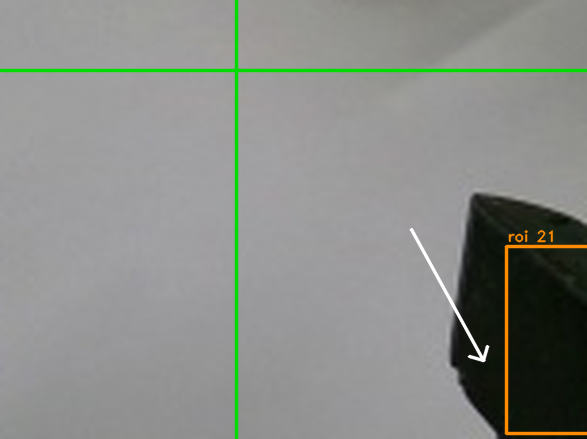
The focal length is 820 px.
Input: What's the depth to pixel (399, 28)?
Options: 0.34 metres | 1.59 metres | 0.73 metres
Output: 0.34 metres
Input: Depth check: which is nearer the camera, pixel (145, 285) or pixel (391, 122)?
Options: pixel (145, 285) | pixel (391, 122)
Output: pixel (145, 285)
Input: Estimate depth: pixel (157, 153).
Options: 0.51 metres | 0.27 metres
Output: 0.27 metres
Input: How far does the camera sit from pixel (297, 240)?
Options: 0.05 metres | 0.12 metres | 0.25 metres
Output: 0.25 metres
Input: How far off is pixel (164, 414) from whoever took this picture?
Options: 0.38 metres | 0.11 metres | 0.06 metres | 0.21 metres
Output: 0.21 metres
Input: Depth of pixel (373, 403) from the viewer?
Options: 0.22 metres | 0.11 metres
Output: 0.22 metres
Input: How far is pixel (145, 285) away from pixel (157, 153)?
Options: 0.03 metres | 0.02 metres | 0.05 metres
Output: 0.05 metres
